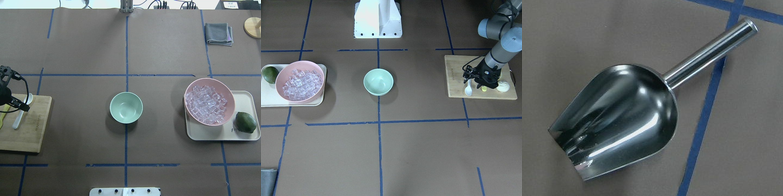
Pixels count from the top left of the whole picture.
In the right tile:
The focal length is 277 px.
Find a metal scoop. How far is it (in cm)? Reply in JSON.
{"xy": [621, 120], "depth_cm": 28.4}
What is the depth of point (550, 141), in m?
0.320
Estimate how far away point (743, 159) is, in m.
0.301
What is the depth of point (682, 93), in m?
0.306
